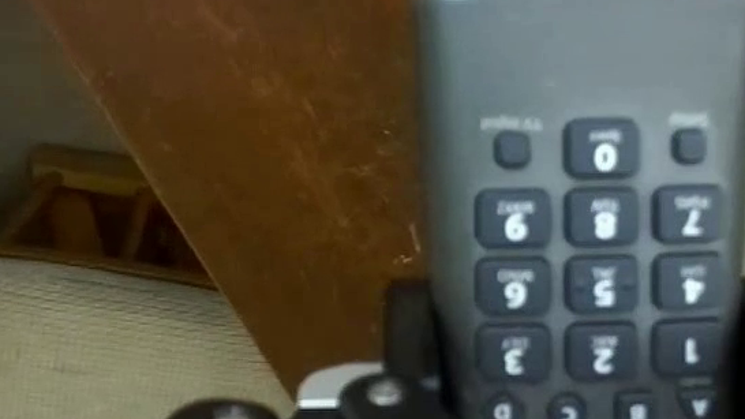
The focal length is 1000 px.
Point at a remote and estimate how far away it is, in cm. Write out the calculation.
Pixel: (587, 56)
Endpoints: (429, 276), (742, 273)
Apparent size = √((742 − 429)² + (276 − 273)²) = 313 px
Physical size ≈ 4.6 cm
Distance from the camera = focal length × physical size ÷ apparent size = 1000 × 4.6 ÷ 313 = 14.7 cm
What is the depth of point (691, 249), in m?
0.144
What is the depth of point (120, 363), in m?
0.999
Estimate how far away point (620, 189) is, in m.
0.141
